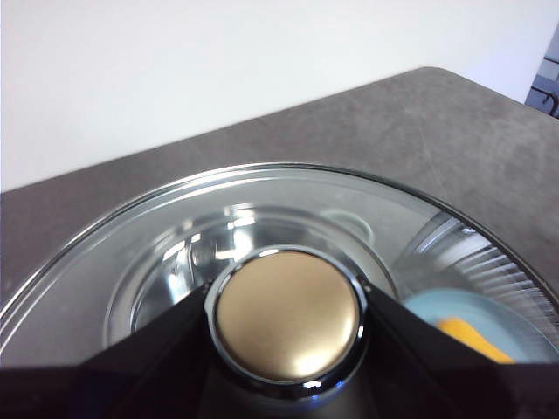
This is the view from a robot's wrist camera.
more remote of the spot at pixel (127, 215) and the spot at pixel (354, 381)	spot at pixel (127, 215)
the spot at pixel (74, 222) range from camera (cm)	59
point-to-point distance the spot at pixel (127, 215)–the spot at pixel (242, 285) (cm)	12
farther target (the spot at pixel (474, 15), the spot at pixel (396, 145))	spot at pixel (474, 15)
camera-to-spot at pixel (546, 48) distance (cm)	136
